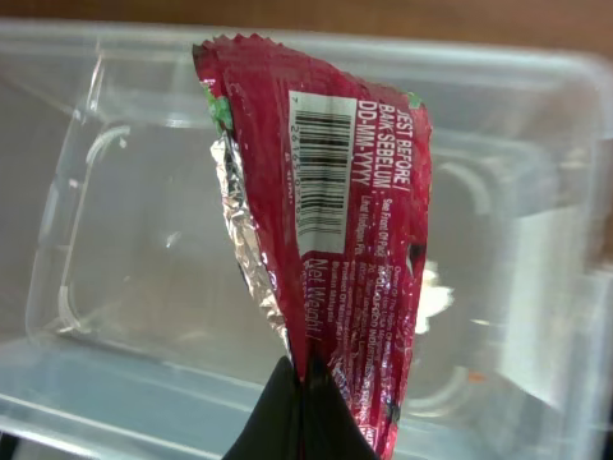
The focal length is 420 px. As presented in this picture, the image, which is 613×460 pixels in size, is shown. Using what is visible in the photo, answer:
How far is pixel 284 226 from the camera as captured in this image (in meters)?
0.085

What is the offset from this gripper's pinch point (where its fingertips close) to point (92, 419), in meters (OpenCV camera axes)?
(-0.100, 0.055, 0.098)

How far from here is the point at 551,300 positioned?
242 mm

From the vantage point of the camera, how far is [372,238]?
3.65 inches

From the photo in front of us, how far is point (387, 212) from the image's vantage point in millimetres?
93

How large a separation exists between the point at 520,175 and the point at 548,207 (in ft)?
0.083

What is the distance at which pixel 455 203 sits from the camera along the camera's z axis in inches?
10.25

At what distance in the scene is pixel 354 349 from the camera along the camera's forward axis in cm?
9.3

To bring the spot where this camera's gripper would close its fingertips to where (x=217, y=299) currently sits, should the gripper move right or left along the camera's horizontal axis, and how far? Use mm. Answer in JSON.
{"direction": "left", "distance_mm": 59}

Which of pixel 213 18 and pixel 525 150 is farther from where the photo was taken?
pixel 213 18

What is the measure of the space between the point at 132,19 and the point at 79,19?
47 millimetres

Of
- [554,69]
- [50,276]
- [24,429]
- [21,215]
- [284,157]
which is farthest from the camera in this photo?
[50,276]

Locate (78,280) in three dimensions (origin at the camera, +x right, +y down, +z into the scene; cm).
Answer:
(-16.5, 3.7, 29.9)

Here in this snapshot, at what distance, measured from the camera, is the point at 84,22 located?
327mm

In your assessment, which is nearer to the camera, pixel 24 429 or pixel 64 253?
pixel 24 429

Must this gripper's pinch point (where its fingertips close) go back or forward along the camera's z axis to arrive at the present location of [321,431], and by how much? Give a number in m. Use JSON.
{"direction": "back", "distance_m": 0.034}

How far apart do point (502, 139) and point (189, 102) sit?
206mm

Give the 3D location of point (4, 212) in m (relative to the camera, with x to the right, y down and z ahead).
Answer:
(-0.195, -0.011, 0.265)

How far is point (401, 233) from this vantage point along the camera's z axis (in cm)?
9.4

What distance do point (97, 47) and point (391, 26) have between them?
0.617 feet

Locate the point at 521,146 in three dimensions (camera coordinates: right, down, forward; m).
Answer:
(0.129, -0.050, 0.247)

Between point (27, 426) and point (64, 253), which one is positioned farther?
point (64, 253)

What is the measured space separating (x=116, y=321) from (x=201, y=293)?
66 mm

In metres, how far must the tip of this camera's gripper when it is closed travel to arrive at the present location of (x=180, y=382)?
0.203

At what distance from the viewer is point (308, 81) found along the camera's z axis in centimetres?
8.9

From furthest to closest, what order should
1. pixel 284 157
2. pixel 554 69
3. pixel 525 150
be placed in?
1. pixel 525 150
2. pixel 554 69
3. pixel 284 157

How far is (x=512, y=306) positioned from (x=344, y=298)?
0.194 metres
